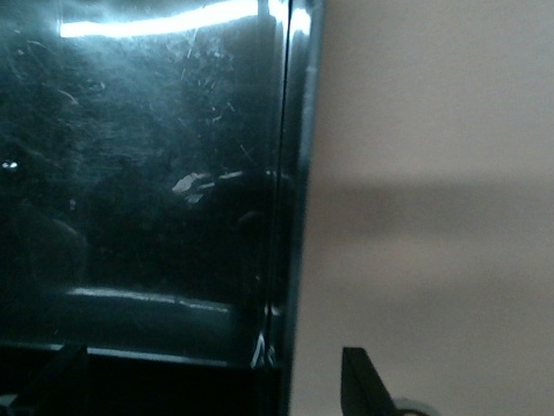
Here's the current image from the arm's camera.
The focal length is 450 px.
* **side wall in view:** Yep.
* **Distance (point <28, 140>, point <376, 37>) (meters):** 0.198
